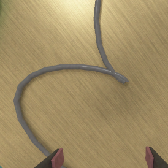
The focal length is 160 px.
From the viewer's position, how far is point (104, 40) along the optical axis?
0.650ft

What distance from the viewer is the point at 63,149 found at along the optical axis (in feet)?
0.708

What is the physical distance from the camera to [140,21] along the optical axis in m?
0.189

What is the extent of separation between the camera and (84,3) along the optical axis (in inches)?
7.93

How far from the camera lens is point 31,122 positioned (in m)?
0.223

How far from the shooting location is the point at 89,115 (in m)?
0.206

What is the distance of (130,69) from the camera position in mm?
193
